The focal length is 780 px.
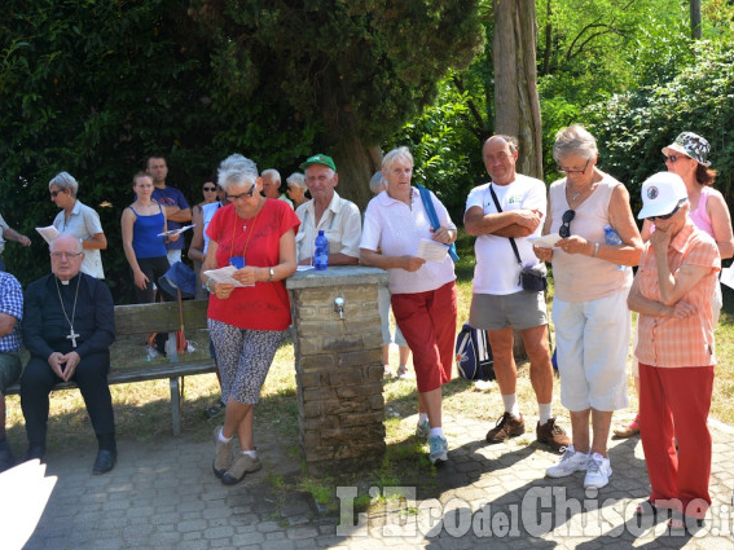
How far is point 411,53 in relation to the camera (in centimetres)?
934

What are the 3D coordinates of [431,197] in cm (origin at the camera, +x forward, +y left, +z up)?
(544, -45, 54)

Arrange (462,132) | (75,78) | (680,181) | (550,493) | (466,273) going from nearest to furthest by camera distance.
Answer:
(680,181)
(550,493)
(75,78)
(466,273)
(462,132)

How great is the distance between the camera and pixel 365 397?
5157mm

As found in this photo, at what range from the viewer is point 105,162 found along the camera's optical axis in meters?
10.4

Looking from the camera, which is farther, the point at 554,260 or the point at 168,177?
the point at 168,177

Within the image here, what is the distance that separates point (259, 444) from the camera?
5.87 metres

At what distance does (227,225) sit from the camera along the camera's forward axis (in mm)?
5225

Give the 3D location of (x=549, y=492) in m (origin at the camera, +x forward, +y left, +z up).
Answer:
(4.74, -1.10, -1.31)

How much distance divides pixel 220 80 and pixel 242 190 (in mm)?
5778

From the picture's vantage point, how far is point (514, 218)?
5.20 meters

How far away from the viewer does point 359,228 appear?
18.9 ft

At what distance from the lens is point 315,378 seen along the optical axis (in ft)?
16.6

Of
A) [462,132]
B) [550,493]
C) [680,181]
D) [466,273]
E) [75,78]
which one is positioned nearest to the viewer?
[680,181]

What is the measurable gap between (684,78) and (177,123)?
23.9 feet

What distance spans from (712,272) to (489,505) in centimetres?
181

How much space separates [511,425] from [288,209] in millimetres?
2242

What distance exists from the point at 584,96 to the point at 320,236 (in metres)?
17.9

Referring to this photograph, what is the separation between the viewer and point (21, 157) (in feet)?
33.5

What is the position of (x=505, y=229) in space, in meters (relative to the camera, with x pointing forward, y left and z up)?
(5.34, -0.94, 0.31)

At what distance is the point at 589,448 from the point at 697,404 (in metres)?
1.17

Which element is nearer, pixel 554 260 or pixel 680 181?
pixel 680 181

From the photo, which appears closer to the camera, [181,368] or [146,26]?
[181,368]
